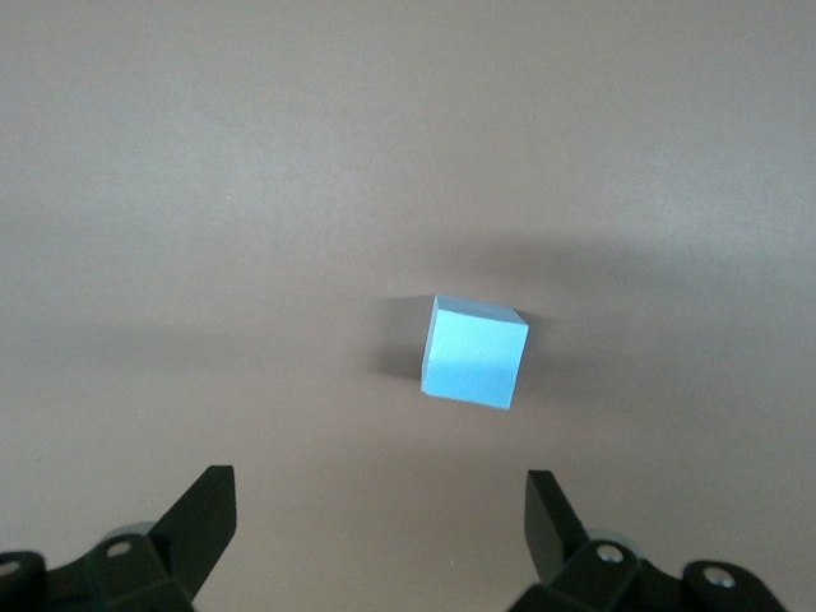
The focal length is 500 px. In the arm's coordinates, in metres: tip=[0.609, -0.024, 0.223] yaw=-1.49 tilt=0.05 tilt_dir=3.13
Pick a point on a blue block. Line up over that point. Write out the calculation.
Blue block: at (474, 347)
Where the gripper would land: (400, 351)
Gap right in the image ≈ 0.051 m
Gap up in the image ≈ 0.015 m
Image right, in the arm's axes = (cos(yaw), sin(yaw)) = (cos(-1.49), sin(-1.49)) = (0.081, -0.997)
Image up, in the arm's axes = (-sin(yaw), cos(yaw)) = (0.997, 0.081)
Move = gap right × image right + gap up × image up = 0.051 × (0.081, -0.997) + 0.015 × (0.997, 0.081) = (0.019, -0.050) m
Target = tip + move = (0.609, -0.024) + (0.019, -0.050) = (0.628, -0.074) m
Distance to move = √(0.019² + (-0.050)²) = 0.053 m
Lined up to begin with (within 0.02 m)? 0.053 ≥ 0.02, so no
